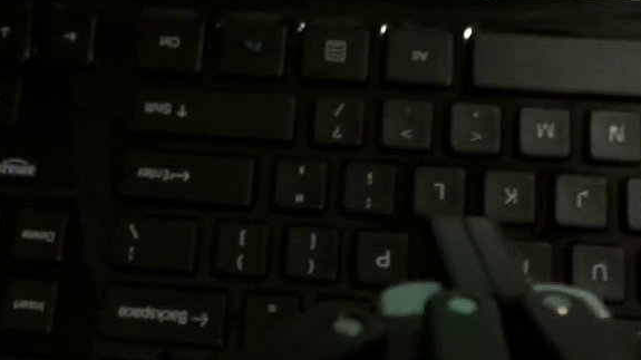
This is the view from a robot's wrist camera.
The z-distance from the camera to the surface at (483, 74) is 229 mm.
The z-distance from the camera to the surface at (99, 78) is 233 mm.
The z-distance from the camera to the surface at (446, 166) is 224 mm.
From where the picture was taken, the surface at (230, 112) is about 229 mm away.
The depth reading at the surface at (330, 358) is 112 mm.
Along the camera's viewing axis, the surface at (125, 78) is 233 mm out.
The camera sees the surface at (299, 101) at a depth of 231 mm.
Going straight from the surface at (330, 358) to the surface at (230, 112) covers 127 mm.
